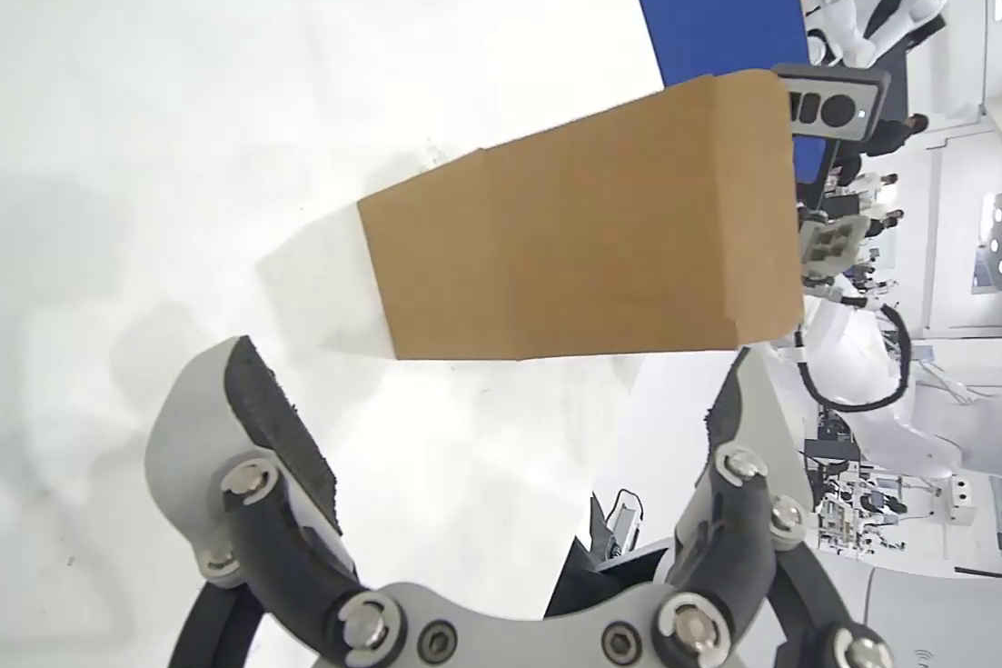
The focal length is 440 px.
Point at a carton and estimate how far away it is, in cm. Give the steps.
Location: (590, 240)
Edges: (566, 124), (623, 353)
Apparent size = sqrt((623 - 566)^2 + (353 - 124)^2) = 236 px
Real size: about 7.6 cm
Distance from the camera = focal length * real size / apparent size = 440 * 7.6 / 236 = 14.2 cm
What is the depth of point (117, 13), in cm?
13.4
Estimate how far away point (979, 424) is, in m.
0.43
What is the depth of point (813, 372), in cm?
30.3
